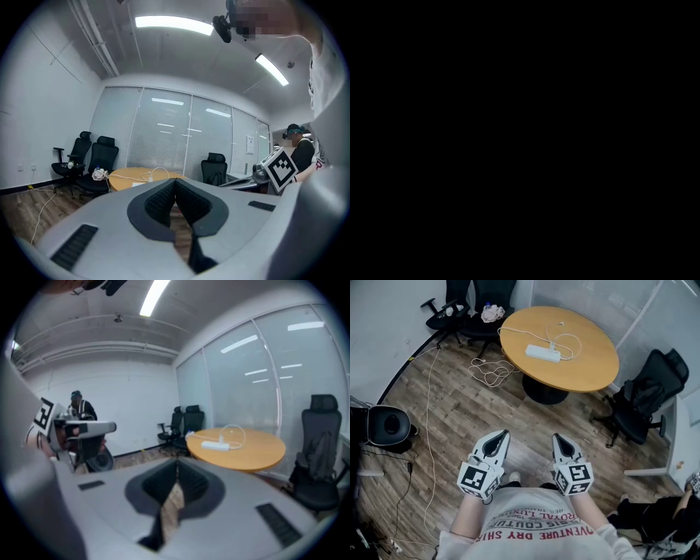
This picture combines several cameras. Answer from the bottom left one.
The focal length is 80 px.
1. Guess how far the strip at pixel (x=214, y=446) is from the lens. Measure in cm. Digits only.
59.6
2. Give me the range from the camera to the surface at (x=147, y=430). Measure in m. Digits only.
2.215
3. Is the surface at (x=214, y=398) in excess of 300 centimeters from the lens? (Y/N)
N
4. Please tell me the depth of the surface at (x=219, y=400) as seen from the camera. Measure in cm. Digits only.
138.0
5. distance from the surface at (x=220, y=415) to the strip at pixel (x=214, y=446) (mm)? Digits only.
985
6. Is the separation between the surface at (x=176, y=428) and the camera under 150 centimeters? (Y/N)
N
